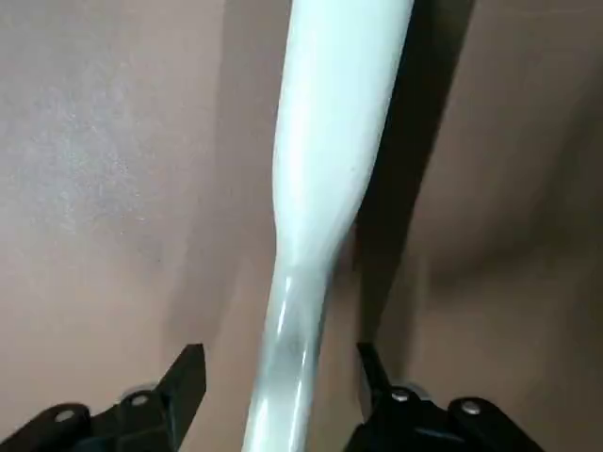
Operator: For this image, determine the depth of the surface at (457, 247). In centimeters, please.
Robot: 19.5 cm
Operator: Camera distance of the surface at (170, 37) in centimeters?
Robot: 16.8 cm
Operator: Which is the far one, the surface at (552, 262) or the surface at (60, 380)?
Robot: the surface at (60, 380)
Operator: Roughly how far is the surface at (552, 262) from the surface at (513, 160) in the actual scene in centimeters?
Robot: 6.3 cm
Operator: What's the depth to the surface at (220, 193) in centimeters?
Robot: 19.0 cm
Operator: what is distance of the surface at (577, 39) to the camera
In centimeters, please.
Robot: 16.5 cm
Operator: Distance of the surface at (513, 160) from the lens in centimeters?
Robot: 18.1 cm
